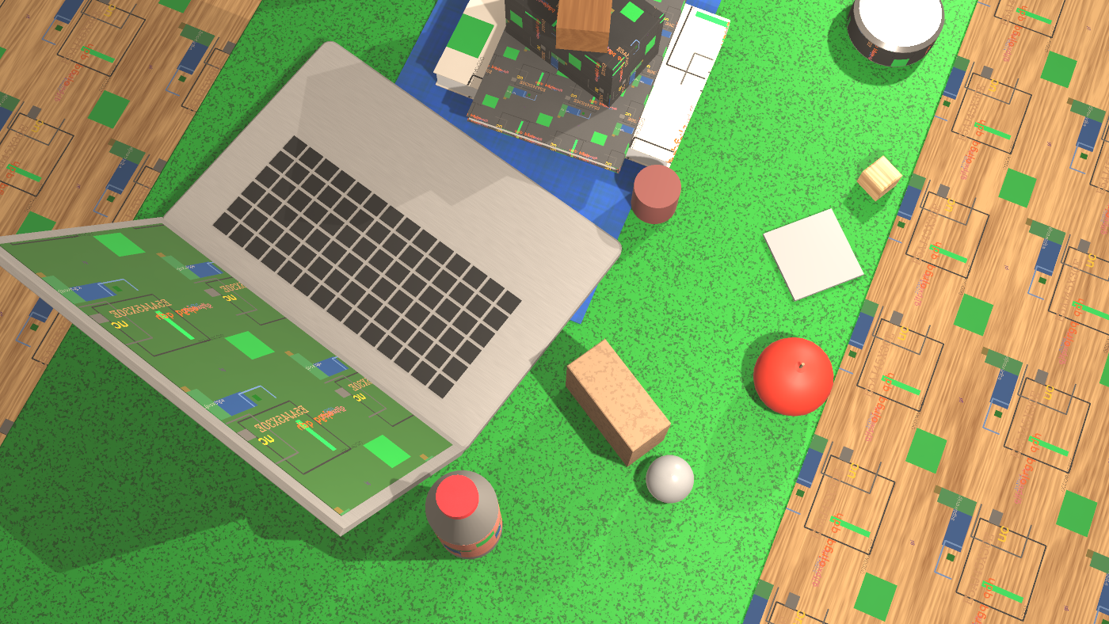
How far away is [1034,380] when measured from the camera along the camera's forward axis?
1843 mm

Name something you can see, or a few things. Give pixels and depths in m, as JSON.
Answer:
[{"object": "cube", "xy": [879, 178], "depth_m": 1.086}, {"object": "cylinder", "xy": [655, 194], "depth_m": 1.065}]

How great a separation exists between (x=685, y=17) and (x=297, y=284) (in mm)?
436

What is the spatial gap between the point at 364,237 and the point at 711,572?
41.9 cm

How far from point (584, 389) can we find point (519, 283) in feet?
0.444

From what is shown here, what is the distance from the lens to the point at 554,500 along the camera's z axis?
1.022 metres

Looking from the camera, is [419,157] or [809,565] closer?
[419,157]

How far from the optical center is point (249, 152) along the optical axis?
110.4cm

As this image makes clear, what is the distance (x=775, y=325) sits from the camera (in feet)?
3.511

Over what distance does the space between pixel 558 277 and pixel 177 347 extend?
0.335 meters

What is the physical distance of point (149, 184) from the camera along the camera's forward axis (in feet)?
6.328

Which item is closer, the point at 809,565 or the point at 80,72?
the point at 809,565

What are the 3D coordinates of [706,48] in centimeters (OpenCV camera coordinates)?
(14.2, -24.5, 112.4)

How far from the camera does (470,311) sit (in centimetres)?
105.8

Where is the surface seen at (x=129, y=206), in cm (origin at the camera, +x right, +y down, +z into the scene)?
(-67.3, -16.8, 191.7)

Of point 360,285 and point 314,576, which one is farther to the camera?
point 360,285

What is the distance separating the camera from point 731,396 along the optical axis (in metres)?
1.050

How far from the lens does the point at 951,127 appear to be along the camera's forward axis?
1971 mm
